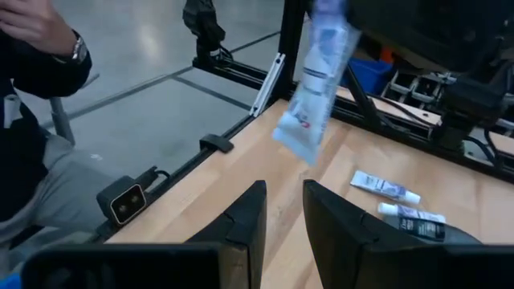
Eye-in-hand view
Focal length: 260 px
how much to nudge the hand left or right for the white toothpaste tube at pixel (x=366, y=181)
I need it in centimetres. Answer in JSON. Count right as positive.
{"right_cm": 17.0}
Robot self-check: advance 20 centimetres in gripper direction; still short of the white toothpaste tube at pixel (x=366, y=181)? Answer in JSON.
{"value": true}
